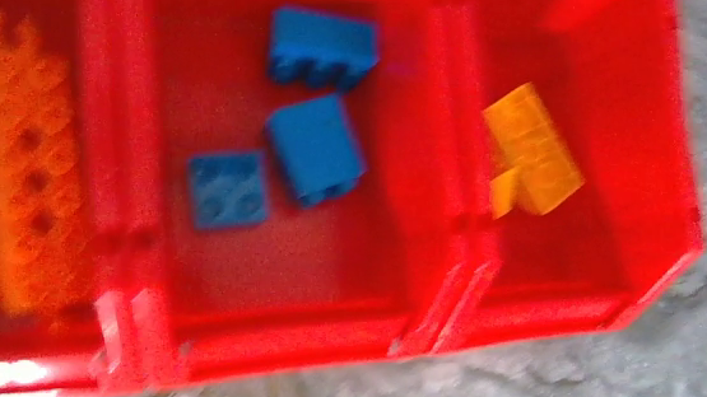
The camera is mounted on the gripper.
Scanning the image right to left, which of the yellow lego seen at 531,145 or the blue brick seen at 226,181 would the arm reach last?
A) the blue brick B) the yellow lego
A)

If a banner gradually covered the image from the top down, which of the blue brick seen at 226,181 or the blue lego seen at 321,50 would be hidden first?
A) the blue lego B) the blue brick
A)

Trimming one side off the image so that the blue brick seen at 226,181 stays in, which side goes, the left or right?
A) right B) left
A)

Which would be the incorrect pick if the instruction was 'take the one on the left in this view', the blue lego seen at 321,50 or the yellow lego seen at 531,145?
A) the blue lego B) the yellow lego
B)

